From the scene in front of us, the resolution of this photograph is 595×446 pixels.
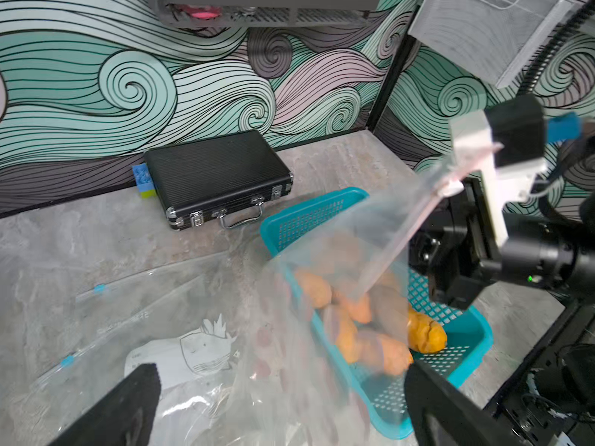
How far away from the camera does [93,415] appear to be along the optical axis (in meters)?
0.063

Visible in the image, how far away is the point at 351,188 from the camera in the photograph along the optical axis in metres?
0.559

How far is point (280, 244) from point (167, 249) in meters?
0.233

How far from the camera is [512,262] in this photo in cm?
21.1

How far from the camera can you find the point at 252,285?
0.494 metres

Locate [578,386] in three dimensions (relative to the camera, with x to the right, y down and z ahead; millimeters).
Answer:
(424, 232, 405)

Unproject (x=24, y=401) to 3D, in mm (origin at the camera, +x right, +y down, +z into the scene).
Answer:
(-382, 235, 322)

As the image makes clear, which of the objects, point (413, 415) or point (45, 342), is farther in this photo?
point (45, 342)

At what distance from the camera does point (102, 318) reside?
403 mm

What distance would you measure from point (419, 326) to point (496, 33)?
605 millimetres

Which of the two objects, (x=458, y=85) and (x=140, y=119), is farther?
(x=458, y=85)

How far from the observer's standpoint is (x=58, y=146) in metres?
0.476

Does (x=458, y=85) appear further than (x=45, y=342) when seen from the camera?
Yes

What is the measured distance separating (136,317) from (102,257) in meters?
0.144

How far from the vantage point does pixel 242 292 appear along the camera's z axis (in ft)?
1.581

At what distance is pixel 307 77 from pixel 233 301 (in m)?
0.582

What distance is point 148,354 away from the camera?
0.367 metres

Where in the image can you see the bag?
(315, 309)
